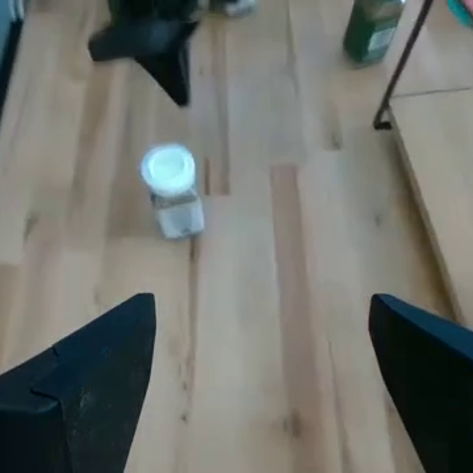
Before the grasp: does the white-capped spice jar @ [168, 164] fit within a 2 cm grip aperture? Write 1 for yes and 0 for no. 0
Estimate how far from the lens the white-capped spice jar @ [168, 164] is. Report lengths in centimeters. about 35.2 cm
